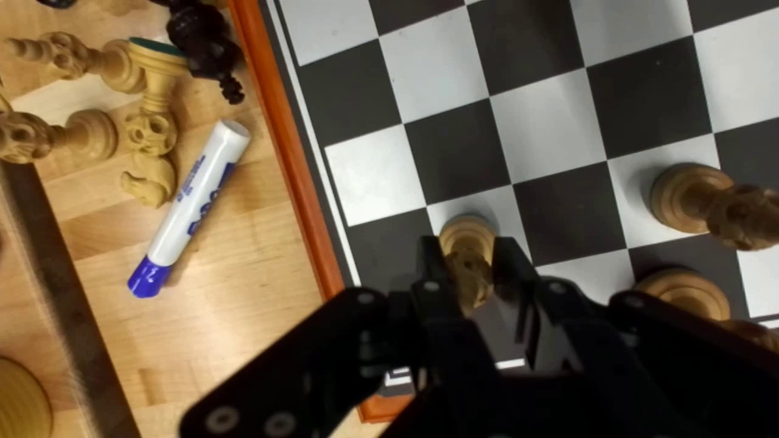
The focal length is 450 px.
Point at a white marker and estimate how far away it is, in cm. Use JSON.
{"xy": [195, 194], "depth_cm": 24.4}
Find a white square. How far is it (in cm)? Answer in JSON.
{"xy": [637, 225], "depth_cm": 19.9}
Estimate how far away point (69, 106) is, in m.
0.268
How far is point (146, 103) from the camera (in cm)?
23.5
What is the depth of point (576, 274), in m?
0.209
